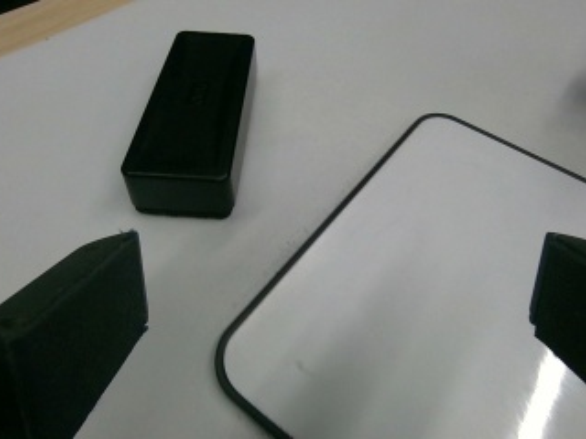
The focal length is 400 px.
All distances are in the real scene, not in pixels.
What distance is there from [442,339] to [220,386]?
0.091 metres

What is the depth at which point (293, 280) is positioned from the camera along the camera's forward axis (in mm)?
177

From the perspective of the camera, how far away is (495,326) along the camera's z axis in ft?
0.549

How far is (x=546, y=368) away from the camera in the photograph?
15.8 centimetres

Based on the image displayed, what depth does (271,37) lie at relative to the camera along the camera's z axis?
30.1cm

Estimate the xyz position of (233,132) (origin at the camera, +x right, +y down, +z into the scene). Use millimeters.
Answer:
(-29, -43, 196)

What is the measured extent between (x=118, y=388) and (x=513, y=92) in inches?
11.71

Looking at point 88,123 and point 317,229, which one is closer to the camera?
point 317,229

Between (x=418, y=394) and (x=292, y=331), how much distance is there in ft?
0.177

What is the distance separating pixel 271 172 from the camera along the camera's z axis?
0.220m

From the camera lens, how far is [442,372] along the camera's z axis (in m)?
0.155

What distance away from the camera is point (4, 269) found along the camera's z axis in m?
0.179

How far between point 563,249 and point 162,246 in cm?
16.1

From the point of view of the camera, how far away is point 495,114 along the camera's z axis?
260mm

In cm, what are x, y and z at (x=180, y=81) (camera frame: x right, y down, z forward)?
(-6.1, -7.6, 21.8)

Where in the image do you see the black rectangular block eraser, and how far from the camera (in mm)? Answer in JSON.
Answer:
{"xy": [189, 117], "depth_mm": 202}

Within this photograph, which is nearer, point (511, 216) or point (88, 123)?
point (511, 216)

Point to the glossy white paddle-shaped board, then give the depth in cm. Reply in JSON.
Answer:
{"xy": [471, 282], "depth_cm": 17.9}

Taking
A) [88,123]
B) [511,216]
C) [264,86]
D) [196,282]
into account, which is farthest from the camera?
[264,86]
